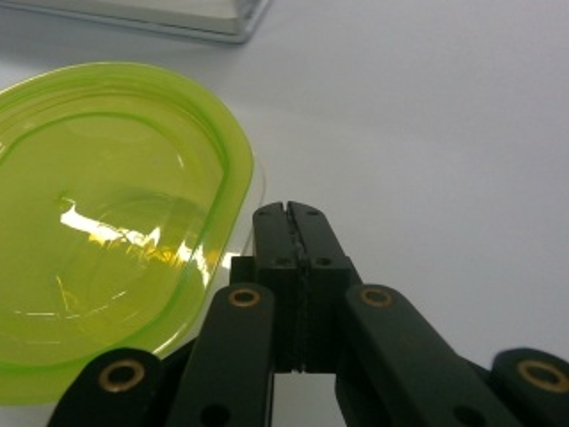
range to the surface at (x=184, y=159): 17.2 cm
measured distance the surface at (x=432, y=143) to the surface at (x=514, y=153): 3.5 cm
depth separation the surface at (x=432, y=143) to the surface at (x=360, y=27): 3.7 cm
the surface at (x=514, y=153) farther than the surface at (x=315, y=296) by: 10.2 cm
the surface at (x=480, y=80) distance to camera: 20.0 cm
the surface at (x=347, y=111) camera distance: 19.5 cm
